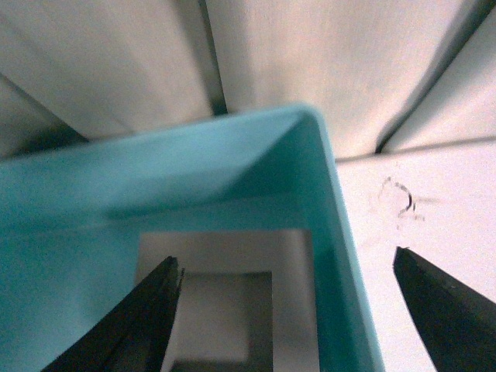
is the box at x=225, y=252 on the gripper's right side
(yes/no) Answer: No
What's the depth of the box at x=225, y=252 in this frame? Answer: About 161 mm from the camera.
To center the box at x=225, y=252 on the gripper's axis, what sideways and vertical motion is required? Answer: It's 20 mm to the left and 39 mm down in the gripper's frame.
